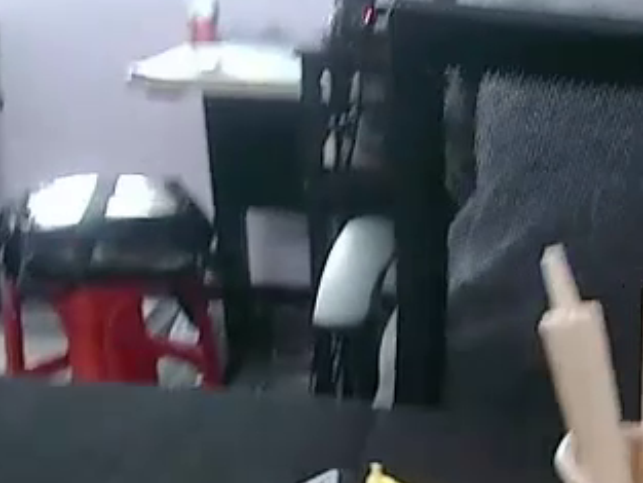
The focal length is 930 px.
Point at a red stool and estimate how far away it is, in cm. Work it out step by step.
Position in the image: (91, 243)
Edge pixels: (1, 289), (205, 278)
Size in pixels = √((205 − 1)² + (289 − 278)²) = 204 px
True size ≈ 33.1 cm
Distance from the camera = focal length × true size ÷ size in pixels = 930 × 33.1 ÷ 204 = 150.9 cm
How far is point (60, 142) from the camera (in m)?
2.312
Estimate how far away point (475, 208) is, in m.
0.590
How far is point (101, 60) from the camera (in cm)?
224.3
